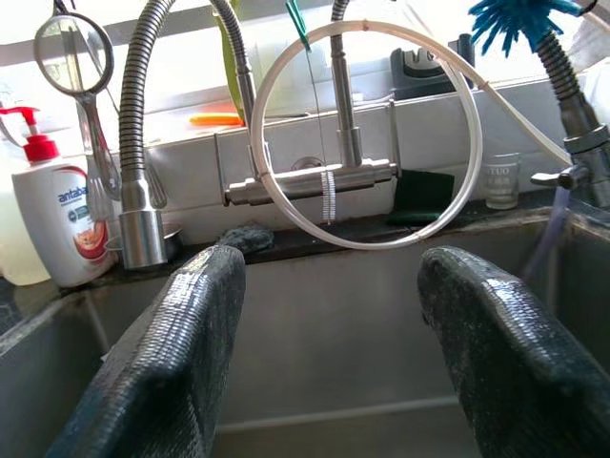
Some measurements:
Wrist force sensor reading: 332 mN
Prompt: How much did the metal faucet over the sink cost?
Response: I can't tell what the faucet cost from a photo.

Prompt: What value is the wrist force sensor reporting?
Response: 332 mN

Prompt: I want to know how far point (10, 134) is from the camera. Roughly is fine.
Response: Around 0.41 metres

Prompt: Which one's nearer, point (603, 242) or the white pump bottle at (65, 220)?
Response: Point (603, 242)

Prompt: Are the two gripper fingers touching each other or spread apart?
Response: Spread apart

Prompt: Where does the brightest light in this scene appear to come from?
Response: It comes from the window area at the top, behind the sink.

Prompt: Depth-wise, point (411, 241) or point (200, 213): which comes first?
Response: Point (411, 241)

